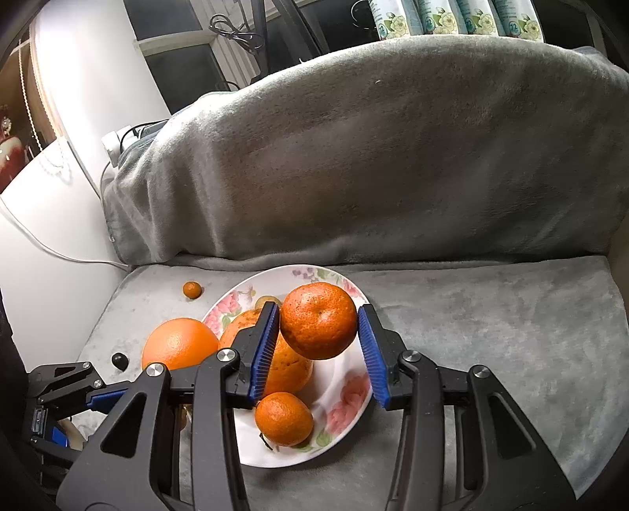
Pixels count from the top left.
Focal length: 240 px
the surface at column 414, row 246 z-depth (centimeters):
21.2
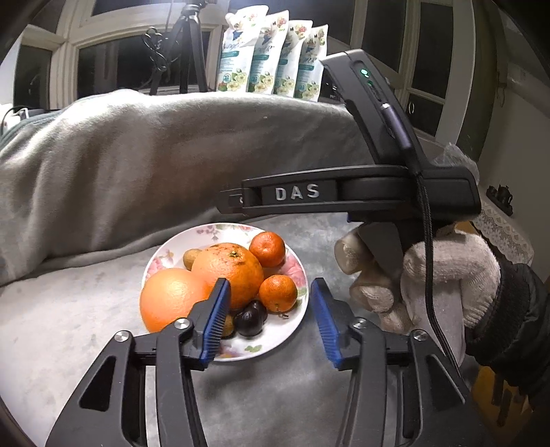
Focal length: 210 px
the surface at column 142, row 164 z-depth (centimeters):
20.4
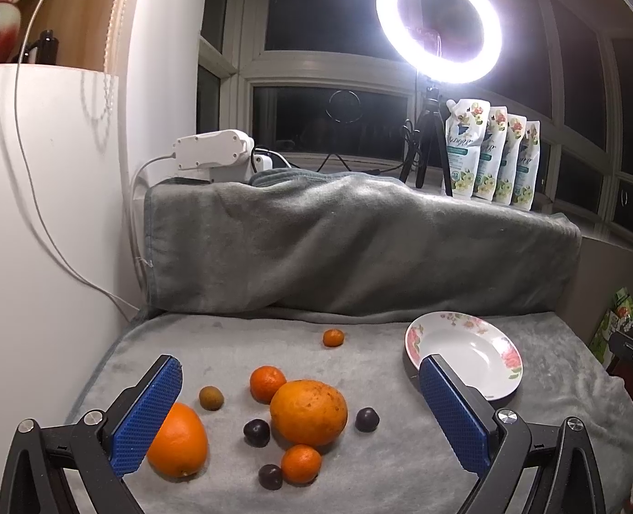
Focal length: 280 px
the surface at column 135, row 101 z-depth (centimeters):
32.9
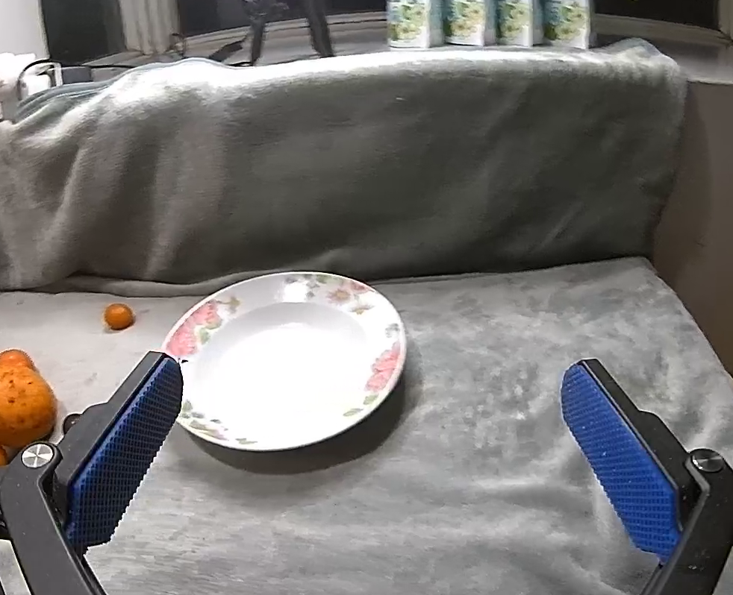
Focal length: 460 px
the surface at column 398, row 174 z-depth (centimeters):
37.0
